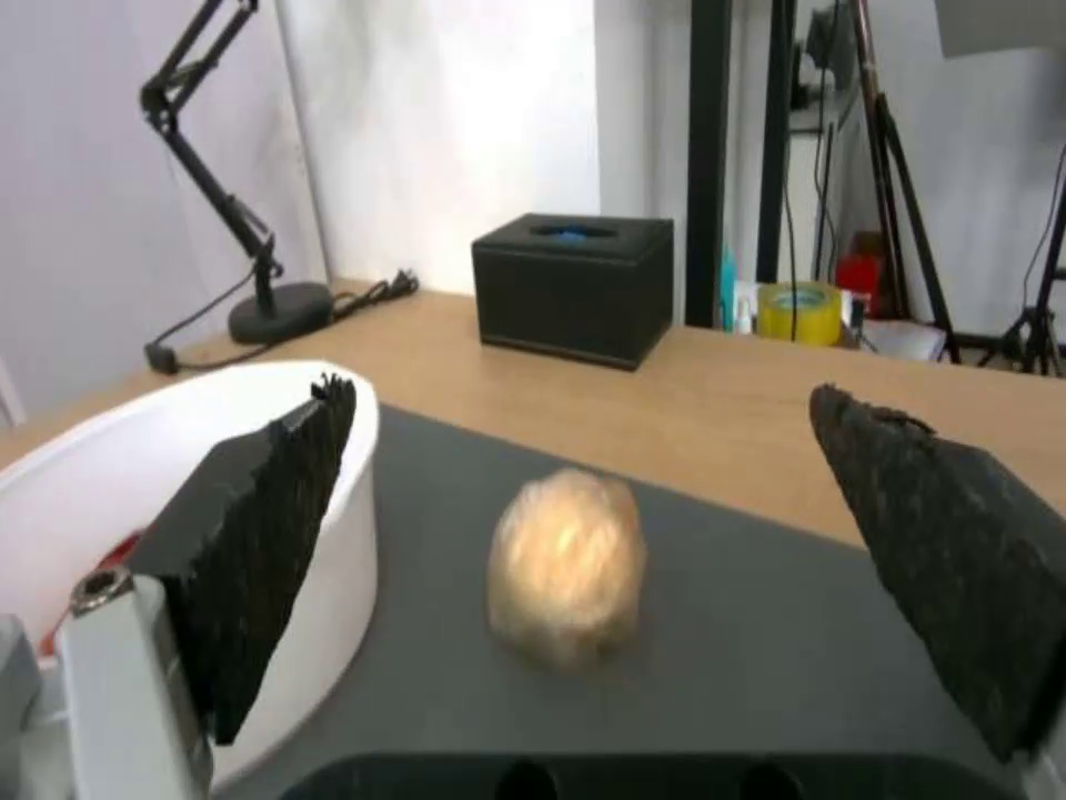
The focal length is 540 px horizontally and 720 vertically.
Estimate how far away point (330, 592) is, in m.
0.273
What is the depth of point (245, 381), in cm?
38.6
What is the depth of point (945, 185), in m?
2.281
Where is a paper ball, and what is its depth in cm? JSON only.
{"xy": [565, 567], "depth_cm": 28.2}
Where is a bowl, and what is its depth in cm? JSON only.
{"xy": [101, 488], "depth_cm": 35.1}
